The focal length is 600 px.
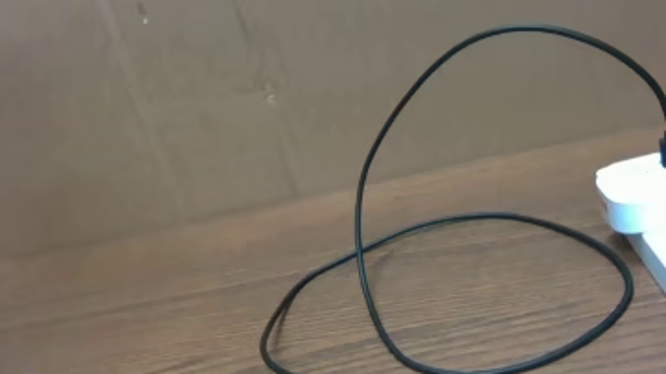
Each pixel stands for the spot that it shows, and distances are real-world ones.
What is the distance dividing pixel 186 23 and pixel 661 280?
0.476 meters

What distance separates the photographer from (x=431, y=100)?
60.0 centimetres

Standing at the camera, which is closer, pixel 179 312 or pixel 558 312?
pixel 558 312

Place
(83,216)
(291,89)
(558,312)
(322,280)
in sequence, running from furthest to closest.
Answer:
(83,216) > (291,89) > (322,280) > (558,312)

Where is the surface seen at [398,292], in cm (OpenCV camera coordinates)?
(4.9, 7.8, 44.3)

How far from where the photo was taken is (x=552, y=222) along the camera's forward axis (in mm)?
463

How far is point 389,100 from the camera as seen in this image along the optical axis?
23.86 inches

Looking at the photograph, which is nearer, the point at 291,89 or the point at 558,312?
the point at 558,312

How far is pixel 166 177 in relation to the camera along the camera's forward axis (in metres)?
0.672

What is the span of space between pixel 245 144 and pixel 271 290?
0.667ft

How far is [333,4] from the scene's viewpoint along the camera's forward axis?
57.6 cm

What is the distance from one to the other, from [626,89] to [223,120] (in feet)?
1.317

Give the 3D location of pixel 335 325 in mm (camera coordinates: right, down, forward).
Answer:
(2, 100, 427)

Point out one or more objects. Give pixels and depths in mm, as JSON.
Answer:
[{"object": "brown cardboard wall", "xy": [116, 50], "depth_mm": 621}]

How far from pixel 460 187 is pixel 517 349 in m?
0.238

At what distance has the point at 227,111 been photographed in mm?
632

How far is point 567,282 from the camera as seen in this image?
39.7cm

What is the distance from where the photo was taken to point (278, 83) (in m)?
0.613
